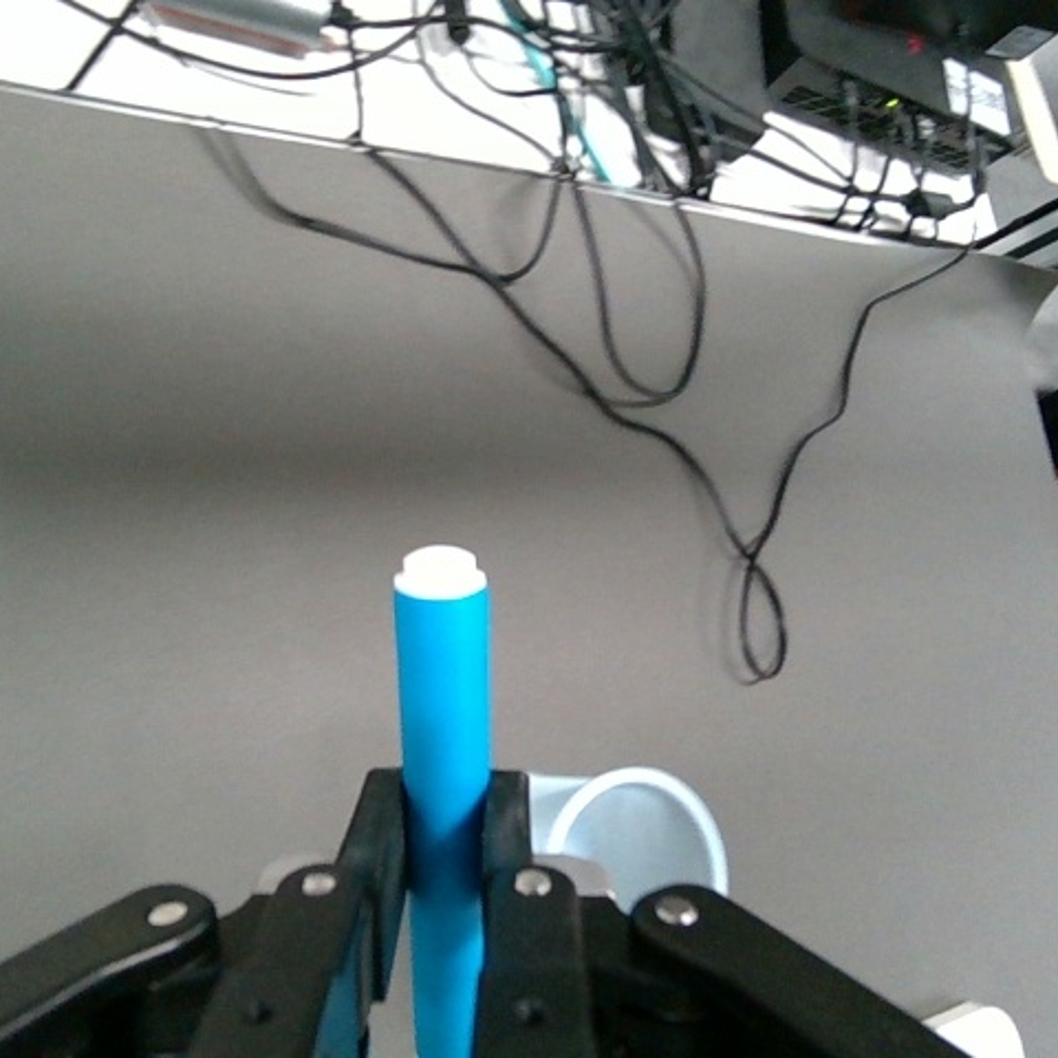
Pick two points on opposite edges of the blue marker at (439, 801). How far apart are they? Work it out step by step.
True size ≈ 1.3 cm
Edge pixels: (408, 802), (483, 801)
Apparent size = √((483 - 408)² + (802 - 801)²) = 75 px
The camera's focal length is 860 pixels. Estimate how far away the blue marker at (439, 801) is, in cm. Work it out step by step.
Distance = focal length × true size / apparent size = 860 × 1.3 / 75 = 14.9 cm
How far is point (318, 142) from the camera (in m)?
0.459
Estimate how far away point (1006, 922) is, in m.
0.573
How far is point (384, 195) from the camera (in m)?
0.469
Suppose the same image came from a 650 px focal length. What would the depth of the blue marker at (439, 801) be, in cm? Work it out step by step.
Distance = focal length × true size / apparent size = 650 × 1.3 / 75 = 11.3 cm
